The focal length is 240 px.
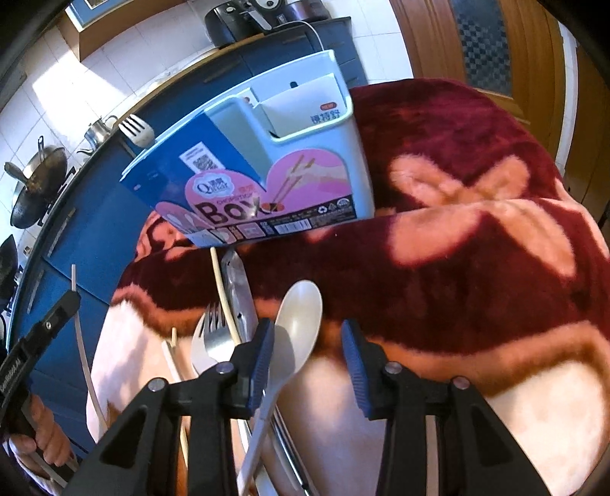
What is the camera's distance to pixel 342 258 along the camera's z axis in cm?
14.9

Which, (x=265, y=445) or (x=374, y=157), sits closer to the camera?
(x=265, y=445)

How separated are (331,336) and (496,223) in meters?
0.128

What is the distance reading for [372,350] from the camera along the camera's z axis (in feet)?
0.298

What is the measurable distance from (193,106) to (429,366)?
75.9 cm

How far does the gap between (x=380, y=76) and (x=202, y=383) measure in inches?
59.40

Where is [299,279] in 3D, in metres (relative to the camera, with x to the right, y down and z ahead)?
(-0.004, 0.010, 0.153)

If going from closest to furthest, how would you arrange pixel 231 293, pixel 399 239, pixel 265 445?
pixel 265 445, pixel 399 239, pixel 231 293

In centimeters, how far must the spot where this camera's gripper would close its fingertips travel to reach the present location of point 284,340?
1.5

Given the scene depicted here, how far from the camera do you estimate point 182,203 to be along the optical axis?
15.6cm

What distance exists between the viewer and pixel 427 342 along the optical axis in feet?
0.333

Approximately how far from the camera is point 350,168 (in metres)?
0.134

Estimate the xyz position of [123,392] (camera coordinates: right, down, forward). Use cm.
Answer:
(-19.4, 13.6, 16.3)

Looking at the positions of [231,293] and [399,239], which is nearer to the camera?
[399,239]

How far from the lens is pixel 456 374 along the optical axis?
3.42 inches

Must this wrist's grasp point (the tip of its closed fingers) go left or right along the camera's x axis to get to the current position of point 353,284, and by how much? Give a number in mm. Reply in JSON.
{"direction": "right", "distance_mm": 27}

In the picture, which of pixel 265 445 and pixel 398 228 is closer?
pixel 265 445

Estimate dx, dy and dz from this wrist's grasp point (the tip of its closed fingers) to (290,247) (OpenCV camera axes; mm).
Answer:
(-12, -50, 43)

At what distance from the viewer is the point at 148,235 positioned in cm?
32.1

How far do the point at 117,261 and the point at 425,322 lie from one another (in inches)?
28.19

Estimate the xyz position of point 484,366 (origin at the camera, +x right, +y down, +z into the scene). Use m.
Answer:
(0.088, 0.050, 0.081)

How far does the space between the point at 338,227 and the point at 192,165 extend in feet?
0.351

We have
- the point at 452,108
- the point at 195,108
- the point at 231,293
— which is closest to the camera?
the point at 231,293

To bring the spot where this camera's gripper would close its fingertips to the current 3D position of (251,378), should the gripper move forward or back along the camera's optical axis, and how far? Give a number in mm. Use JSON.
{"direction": "back", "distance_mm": 53}

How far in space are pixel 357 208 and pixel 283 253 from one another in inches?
2.49

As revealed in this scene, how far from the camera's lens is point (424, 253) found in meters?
0.127

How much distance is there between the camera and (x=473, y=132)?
0.531 ft
